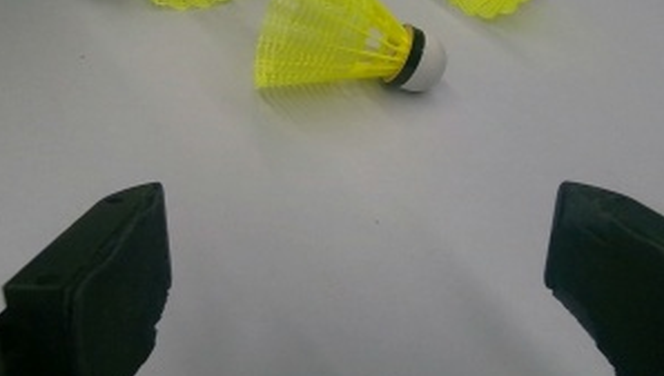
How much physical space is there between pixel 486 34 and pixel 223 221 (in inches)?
7.33

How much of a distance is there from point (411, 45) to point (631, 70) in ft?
0.494

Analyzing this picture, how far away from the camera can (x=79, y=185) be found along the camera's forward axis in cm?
16.5

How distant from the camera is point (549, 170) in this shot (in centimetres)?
21.1

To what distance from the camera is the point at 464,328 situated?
0.159 metres

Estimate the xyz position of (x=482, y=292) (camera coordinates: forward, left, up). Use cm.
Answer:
(16.8, -5.1, -3.6)

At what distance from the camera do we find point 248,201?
17.3 cm

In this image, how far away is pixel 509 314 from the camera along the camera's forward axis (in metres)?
0.165

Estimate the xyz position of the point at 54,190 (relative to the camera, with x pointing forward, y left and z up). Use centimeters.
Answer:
(16.2, 9.5, -0.1)

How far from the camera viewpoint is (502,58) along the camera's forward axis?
0.257 metres

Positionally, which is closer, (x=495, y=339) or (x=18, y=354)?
(x=18, y=354)

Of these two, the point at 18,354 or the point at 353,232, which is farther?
the point at 353,232

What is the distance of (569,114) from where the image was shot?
238 mm

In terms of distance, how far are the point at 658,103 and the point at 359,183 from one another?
0.590 feet

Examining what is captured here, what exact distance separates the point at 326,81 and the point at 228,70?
0.145 feet

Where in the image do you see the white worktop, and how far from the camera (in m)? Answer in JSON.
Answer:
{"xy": [346, 201], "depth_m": 0.181}

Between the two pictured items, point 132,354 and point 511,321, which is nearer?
point 132,354

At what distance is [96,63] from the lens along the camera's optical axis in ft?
0.661
